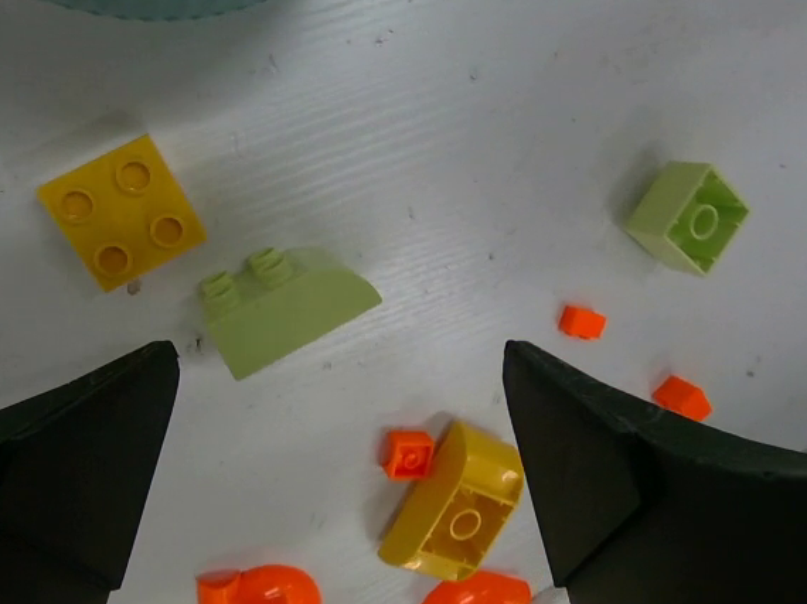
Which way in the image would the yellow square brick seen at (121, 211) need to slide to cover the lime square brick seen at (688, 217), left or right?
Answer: right
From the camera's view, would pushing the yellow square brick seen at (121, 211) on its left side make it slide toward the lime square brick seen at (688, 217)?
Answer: yes
